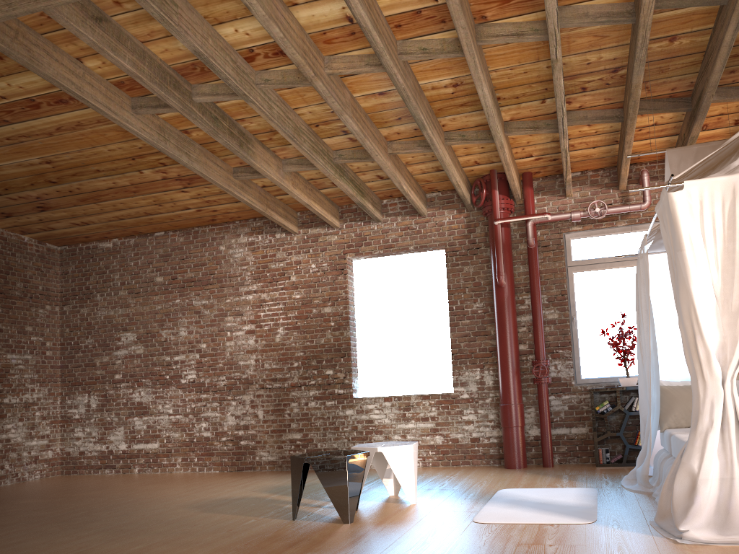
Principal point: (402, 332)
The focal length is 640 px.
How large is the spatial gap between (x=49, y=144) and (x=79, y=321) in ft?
12.4

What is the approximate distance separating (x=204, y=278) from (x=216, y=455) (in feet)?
7.95

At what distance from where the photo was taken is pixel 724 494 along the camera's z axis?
361 centimetres

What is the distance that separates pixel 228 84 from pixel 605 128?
368 centimetres

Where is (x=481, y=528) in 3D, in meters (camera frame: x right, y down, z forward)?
(0.54, 1.30, 4.23)

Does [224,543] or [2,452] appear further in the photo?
[2,452]

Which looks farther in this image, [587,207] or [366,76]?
[587,207]

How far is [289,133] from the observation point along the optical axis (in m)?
5.59

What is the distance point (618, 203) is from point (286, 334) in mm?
4389

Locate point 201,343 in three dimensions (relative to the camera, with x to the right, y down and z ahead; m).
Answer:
(-2.73, 0.15, 8.71)

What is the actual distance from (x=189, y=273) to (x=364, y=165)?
330 cm

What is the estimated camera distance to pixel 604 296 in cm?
736

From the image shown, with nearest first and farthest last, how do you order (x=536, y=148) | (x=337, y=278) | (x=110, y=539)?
(x=110, y=539) < (x=536, y=148) < (x=337, y=278)

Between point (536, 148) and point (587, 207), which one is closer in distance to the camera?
point (536, 148)

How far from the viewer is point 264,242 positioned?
8550mm

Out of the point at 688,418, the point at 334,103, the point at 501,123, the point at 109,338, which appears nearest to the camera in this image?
the point at 334,103

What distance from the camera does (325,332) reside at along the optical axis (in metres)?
8.20

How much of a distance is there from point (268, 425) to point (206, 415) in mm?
954

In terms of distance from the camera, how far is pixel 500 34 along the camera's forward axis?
4.57 metres

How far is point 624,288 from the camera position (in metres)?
7.31

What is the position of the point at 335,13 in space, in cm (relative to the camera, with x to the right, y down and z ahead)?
(-47, -220, 440)

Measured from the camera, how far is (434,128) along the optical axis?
5.81 meters

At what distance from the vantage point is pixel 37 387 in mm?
8955
